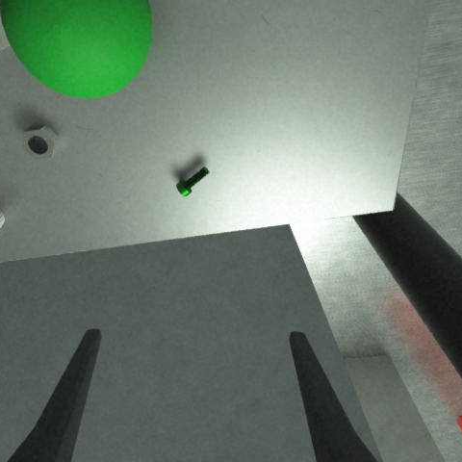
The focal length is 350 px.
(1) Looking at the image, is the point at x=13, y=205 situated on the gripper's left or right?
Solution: left
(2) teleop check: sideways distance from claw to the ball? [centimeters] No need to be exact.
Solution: left: 5 centimeters
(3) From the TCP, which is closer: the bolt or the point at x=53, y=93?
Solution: the bolt
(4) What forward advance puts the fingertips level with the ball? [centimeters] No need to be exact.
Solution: ~7 centimeters
